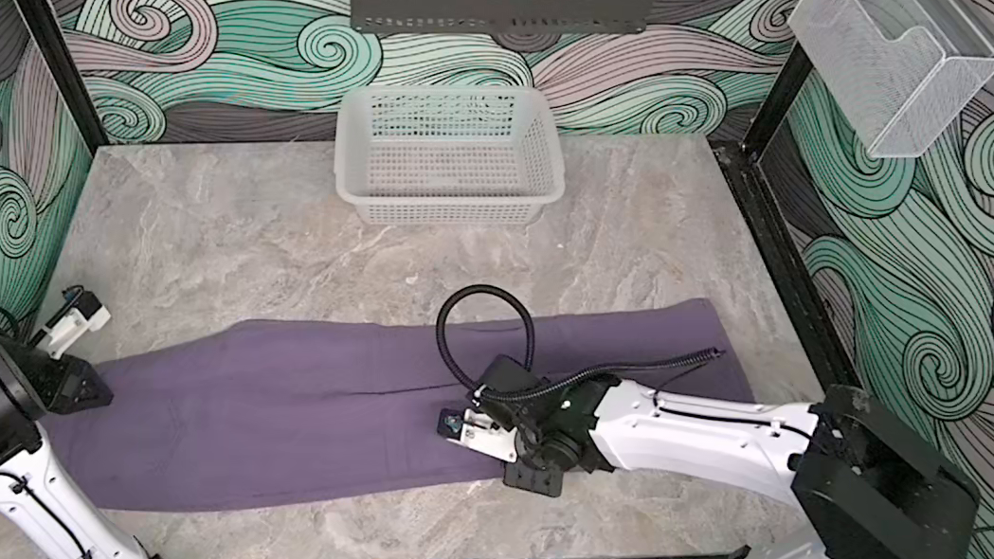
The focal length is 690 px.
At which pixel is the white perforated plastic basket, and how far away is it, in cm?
(402, 154), 121.9 cm
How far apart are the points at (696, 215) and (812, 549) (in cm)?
68.7
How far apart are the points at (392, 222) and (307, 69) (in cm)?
30.0
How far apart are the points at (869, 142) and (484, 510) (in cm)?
64.3
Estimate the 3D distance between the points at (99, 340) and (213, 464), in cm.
26.2
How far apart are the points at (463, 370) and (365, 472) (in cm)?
24.4
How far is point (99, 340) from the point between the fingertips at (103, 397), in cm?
9.6
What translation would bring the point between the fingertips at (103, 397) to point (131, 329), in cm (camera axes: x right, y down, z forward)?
0.5, -7.6, 8.2
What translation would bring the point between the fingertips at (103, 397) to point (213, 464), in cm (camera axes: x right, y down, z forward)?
16.0, 7.0, -5.2
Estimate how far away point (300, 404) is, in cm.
91.8
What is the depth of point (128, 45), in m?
1.120
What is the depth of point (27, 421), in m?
0.542
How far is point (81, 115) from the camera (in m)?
1.194
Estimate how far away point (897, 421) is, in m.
0.469
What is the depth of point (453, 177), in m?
1.191
